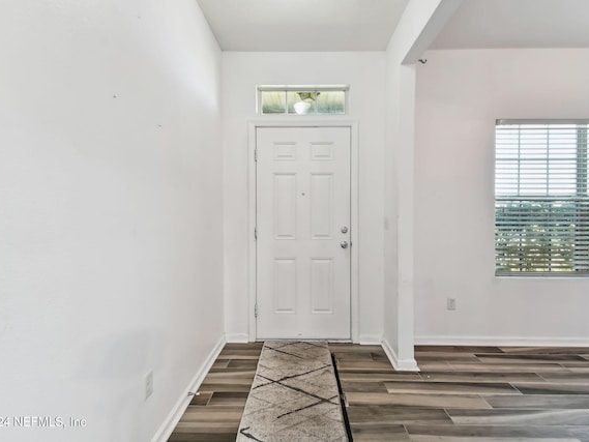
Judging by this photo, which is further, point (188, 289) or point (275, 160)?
point (275, 160)

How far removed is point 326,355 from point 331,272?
722 millimetres

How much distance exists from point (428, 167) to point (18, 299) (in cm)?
290

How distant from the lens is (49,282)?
37.5 inches

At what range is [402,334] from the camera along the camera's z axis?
8.04ft

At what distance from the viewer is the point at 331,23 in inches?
97.2

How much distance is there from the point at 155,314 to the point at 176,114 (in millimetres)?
1140

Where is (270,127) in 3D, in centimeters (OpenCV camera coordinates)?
(-22, -87, 298)

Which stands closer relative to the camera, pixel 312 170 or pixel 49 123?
pixel 49 123

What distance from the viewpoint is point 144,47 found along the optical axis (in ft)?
4.96

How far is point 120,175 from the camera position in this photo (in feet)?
4.34

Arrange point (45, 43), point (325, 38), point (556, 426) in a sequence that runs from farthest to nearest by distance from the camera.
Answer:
point (325, 38) → point (556, 426) → point (45, 43)

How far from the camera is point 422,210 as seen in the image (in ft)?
9.50

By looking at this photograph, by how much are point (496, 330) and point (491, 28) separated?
2595 mm

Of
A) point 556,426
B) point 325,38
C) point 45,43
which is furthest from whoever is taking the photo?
point 325,38

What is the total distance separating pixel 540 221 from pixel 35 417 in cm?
358

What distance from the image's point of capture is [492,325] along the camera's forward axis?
2.87 m

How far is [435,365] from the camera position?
8.16 feet

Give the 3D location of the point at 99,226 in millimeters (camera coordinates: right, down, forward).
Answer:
(-710, 19, 1183)

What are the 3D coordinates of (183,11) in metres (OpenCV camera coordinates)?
(-0.69, -1.30, 2.00)

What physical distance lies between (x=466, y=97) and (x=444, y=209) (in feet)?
3.39

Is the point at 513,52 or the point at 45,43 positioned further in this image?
the point at 513,52

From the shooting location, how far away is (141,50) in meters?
1.48
